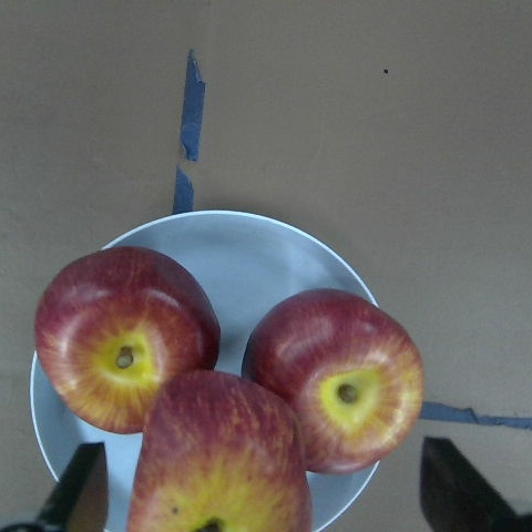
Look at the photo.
Measured in the wrist cam image, the apple @ [125, 320]'s vertical distance from the end effector's aim line is 35 mm up.
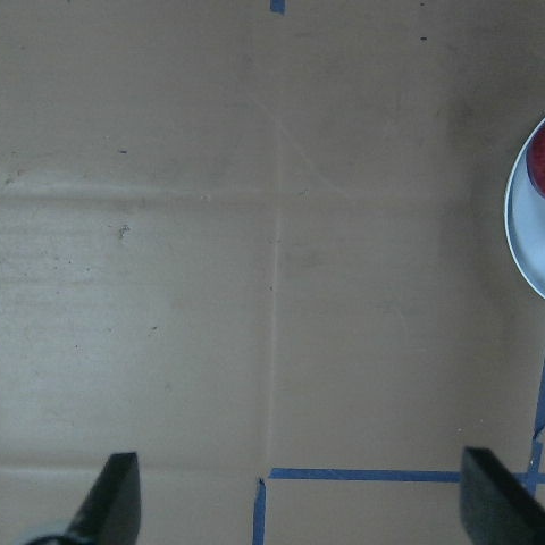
Measured in the wrist cam image, the plate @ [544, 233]'s vertical distance from the end effector's aim line is 65 mm up.
